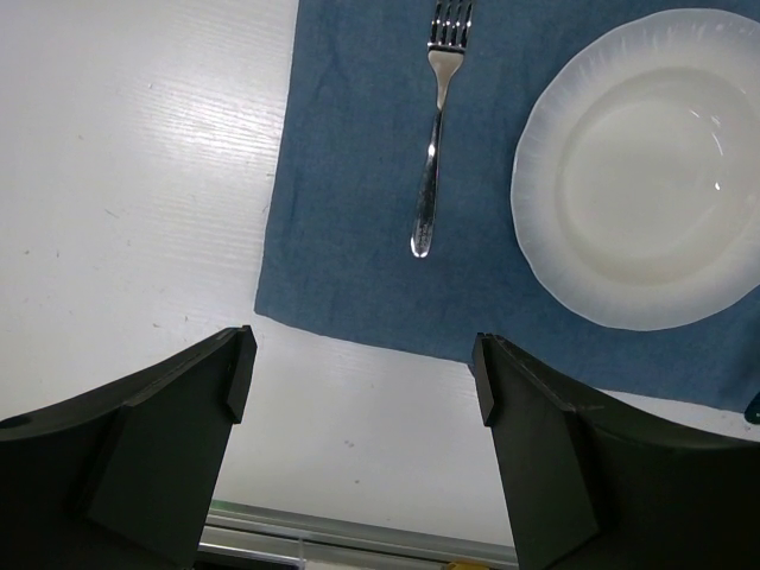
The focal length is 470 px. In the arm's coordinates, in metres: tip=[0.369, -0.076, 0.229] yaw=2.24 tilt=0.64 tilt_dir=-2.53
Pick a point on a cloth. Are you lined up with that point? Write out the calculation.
Cloth: pixel (341, 276)
Spot straight below the gripper: (363, 245)
Offset right in the picture: about -0.017 m
Offset up in the picture: about -0.023 m
Picture right, in the arm's axes = (cos(yaw), sin(yaw)) = (cos(2.24), sin(2.24)) = (-0.620, 0.784)
Picture up, in the arm's axes = (-sin(yaw), cos(yaw)) = (-0.784, -0.620)
Move = offset right * picture right + offset up * picture up = -0.017 * (-0.620, 0.784) + (-0.023) * (-0.784, -0.620) = (0.029, 0.001) m
New position = tip + move = (0.369, -0.076) + (0.029, 0.001) = (0.398, -0.075) m
Distance to move = sqrt(0.029^2 + 0.001^2) = 0.029 m
Lined up (within 0.02 m)? 0.029 >= 0.02, so no
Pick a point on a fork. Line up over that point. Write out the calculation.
Fork: pixel (453, 18)
Spot straight below the gripper: (363, 245)
Offset right in the picture: about 0.062 m
Offset up in the picture: about 0.155 m
Picture right, in the arm's axes = (cos(yaw), sin(yaw)) = (cos(2.24), sin(2.24)) = (-0.620, 0.784)
Picture up, in the arm's axes = (-sin(yaw), cos(yaw)) = (-0.784, -0.620)
Move = offset right * picture right + offset up * picture up = 0.062 * (-0.620, 0.784) + 0.155 * (-0.784, -0.620) = (-0.160, -0.047) m
New position = tip + move = (0.369, -0.076) + (-0.160, -0.047) = (0.209, -0.123) m
Distance to move = sqrt((-0.160)^2 + (-0.047)^2) = 0.167 m
Lined up before moving (within 0.02 m)? 0.167 >= 0.02, so no
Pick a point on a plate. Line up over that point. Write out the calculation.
Plate: pixel (637, 172)
Spot straight below the gripper: (363, 245)
Offset right in the picture: about 0.200 m
Offset up in the picture: about 0.055 m
Picture right, in the arm's axes = (cos(yaw), sin(yaw)) = (cos(2.24), sin(2.24)) = (-0.620, 0.784)
Picture up, in the arm's axes = (-sin(yaw), cos(yaw)) = (-0.784, -0.620)
Move = offset right * picture right + offset up * picture up = 0.200 * (-0.620, 0.784) + 0.055 * (-0.784, -0.620) = (-0.167, 0.123) m
New position = tip + move = (0.369, -0.076) + (-0.167, 0.123) = (0.202, 0.047) m
Distance to move = sqrt((-0.167)^2 + 0.123^2) = 0.207 m
Lined up before moving (within 0.02 m)? 0.207 >= 0.02, so no
